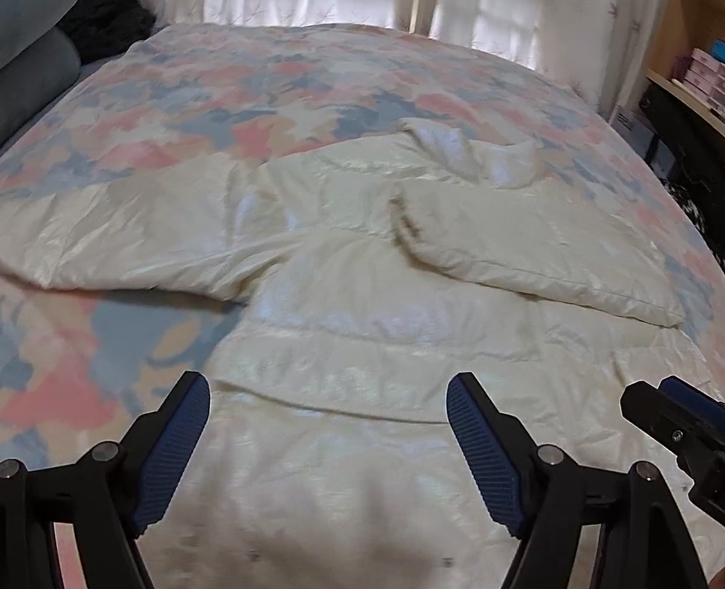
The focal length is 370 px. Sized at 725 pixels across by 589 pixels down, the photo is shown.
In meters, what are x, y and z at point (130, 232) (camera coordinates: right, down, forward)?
(-0.216, -0.057, 0.297)

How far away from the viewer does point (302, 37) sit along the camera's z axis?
2.935 ft

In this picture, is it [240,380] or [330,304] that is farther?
[330,304]

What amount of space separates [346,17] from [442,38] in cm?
36.9

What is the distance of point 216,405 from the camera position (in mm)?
218

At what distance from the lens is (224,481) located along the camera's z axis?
0.191 metres

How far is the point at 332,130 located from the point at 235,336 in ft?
1.333

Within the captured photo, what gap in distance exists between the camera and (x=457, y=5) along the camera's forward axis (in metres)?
1.025

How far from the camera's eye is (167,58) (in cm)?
67.3

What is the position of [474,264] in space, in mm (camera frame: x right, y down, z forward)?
(103, -27, 330)

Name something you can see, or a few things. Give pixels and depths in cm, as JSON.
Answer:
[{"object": "big cream puffer jacket", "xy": [356, 355], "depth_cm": 26.9}]

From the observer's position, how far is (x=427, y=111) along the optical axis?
640 millimetres

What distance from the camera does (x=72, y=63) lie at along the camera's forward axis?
578 mm

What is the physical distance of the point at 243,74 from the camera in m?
0.648

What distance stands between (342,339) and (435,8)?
1344mm

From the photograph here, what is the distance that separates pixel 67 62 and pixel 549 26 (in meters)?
1.568

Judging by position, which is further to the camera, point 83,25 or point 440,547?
point 83,25
